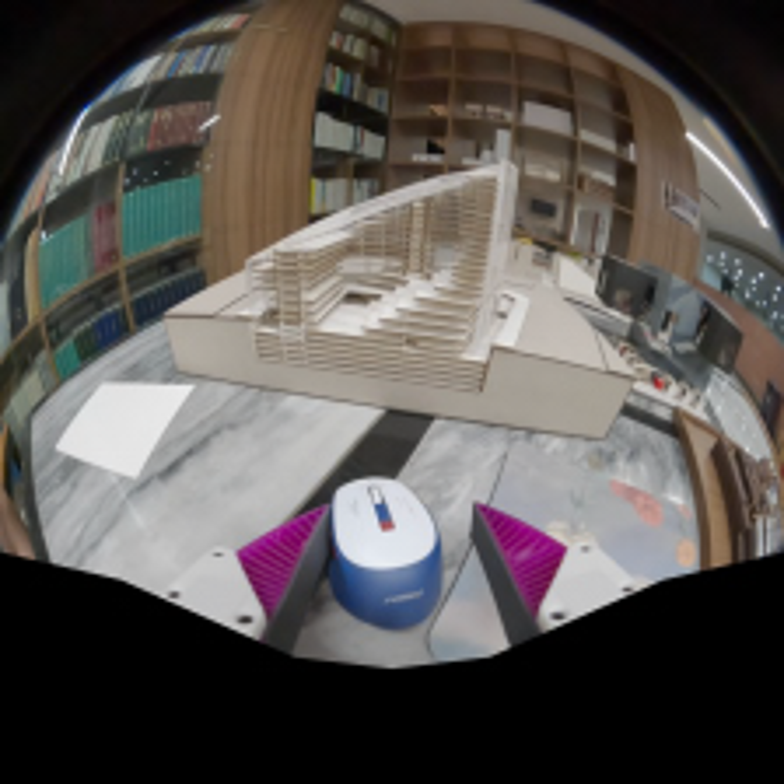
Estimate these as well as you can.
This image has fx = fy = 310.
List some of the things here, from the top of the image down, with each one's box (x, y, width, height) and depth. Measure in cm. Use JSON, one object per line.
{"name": "architectural building model", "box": [168, 161, 466, 277], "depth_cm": 27.2}
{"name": "teal book", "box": [164, 178, 18, 64], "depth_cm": 91.8}
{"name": "computer monitor", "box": [595, 256, 63, 62], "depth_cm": 42.2}
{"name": "blue and white computer mouse", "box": [329, 480, 112, 150], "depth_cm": 13.6}

